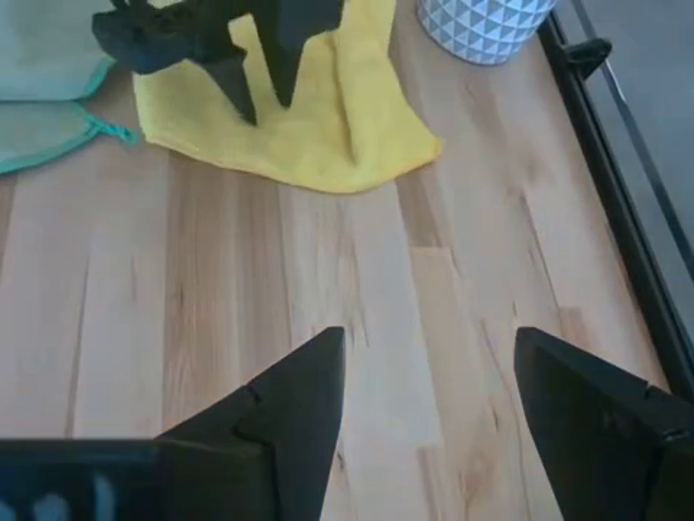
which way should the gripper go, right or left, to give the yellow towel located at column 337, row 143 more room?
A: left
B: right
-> B
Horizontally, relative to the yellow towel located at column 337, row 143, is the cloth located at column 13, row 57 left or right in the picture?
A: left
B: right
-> A
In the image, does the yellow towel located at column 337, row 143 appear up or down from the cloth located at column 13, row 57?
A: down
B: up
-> A
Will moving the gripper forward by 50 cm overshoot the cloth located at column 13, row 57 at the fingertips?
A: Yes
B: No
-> A
